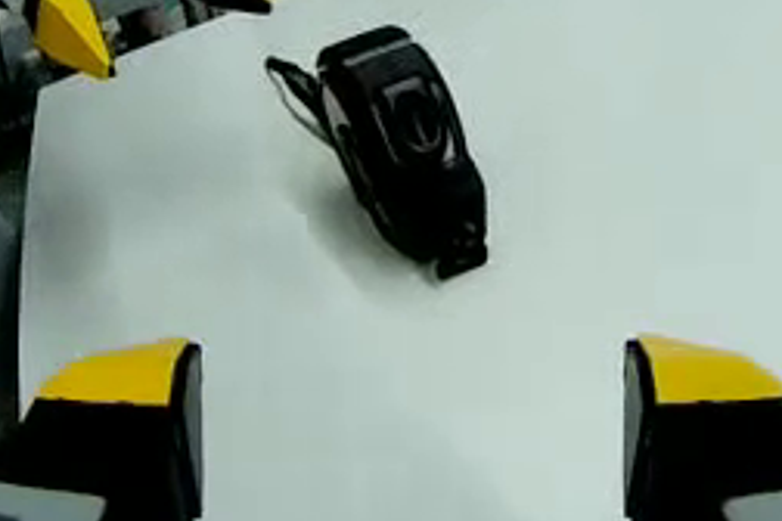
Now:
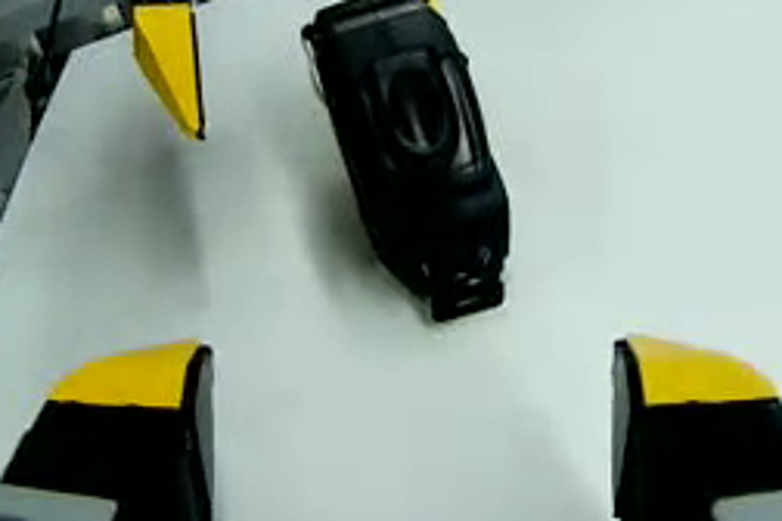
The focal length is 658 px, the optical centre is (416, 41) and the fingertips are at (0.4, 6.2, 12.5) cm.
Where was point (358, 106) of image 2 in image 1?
[370, 121]
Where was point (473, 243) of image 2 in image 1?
[463, 218]
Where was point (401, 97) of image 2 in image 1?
[407, 111]
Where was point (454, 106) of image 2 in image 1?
[444, 117]
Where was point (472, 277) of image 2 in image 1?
[464, 242]
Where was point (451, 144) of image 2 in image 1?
[442, 145]
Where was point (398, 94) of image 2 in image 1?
[404, 109]
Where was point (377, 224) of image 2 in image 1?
[385, 211]
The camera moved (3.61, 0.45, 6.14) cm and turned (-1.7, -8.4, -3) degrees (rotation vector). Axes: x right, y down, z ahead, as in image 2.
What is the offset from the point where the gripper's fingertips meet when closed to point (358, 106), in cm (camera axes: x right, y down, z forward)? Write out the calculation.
Match in image 1: (370, 121)
Lens distortion: small
Without the rotation = (370, 121) rotated by (1.7, 8.4, 3) degrees = (463, 101)
Disparity in x = 463 - 358 = 105 px
Pixels from centre = 463 - 416 = 47 px
Depth = (focal length * move right - pixels from centre * move ahead) / disparity = (658 * 3.61 - 47 * 6.14) / 105 = (2375.38 - 288.58) / 105 = 2086.8 / 105 = 19.9 cm
Right of the camera = (x - centre x) * depth / focal length = (358 - 416) * 19.9 / 658 = -1.8 cm
Down from the camera = (y - centre y) * depth / focal length = (106 - 41) * 19.9 / 658 = 2.0 cm
Offset = (right, down, depth) - fingertips = (-1.8, 2.0, 19.9) - (0.4, 6.2, 12.5) = (-2.2, -4.2, 7.4) cm
Between the fingers? no
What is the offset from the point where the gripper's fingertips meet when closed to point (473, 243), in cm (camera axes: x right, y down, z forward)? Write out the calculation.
Match in image 1: (463, 218)
Lens distortion: small
Without the rotation = (463, 218) rotated by (1.7, 8.4, 3) degrees = (552, 205)
Disparity in x = 552 - 473 = 79 px
Pixels from centre = 552 - 416 = 136 px
Depth = (focal length * move right - pixels from centre * move ahead) / disparity = (658 * 3.61 - 136 * 6.14) / 79 = (2375.38 - 835.04) / 79 = 1540.34 / 79 = 19.5 cm
Right of the camera ≈ 1.7 cm
Down from the camera ≈ 6.2 cm
Offset = (right, down, depth) - fingertips = (1.7, 6.2, 19.5) - (0.4, 6.2, 12.5) = (1.3, 0.0, 7.0) cm
Between the fingers? no
